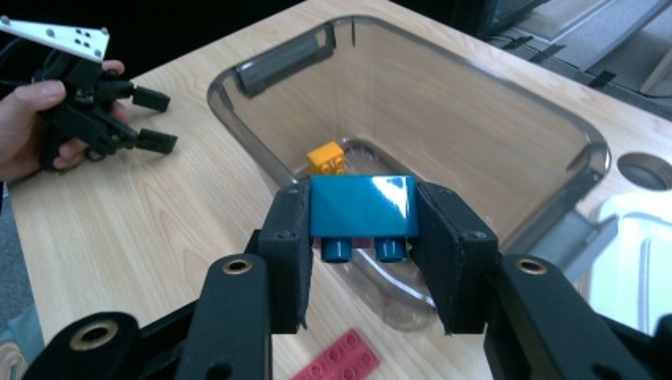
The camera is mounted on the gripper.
**What distance is the spot at [455, 209] from the camera at?**
3.4 in

**What is the depth value of the blue brick near [363, 206]?**
4.0 in

**Which is farther away in this picture, the spot at [53, 76] or the spot at [165, 84]?**
the spot at [165, 84]

**Estimate the distance between the camera and the spot at [385, 102].**
13.1 in

**the depth at the orange brick near [328, 159]?**
12.9 in

